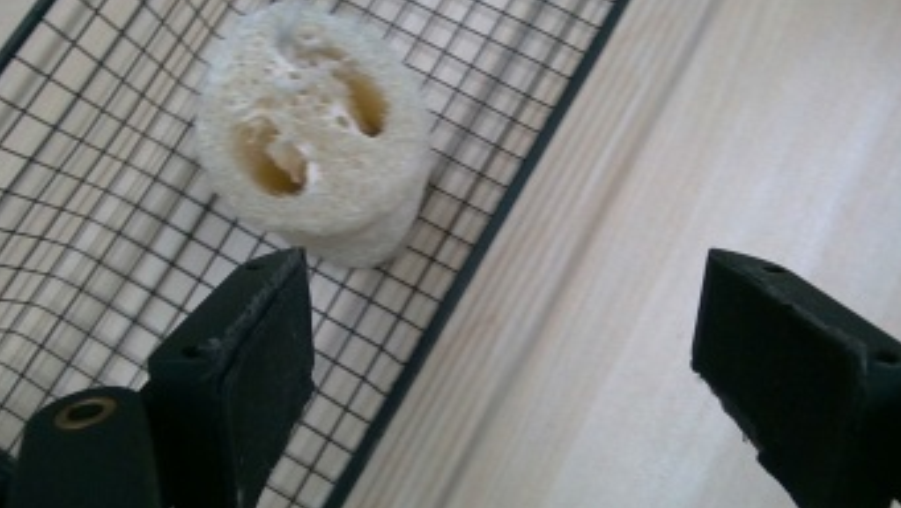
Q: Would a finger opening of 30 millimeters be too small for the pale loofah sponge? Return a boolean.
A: True
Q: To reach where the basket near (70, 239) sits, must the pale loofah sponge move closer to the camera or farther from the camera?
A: Farther
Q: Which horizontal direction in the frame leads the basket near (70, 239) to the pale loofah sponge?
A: Right
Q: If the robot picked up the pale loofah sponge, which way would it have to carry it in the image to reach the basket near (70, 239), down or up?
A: Down
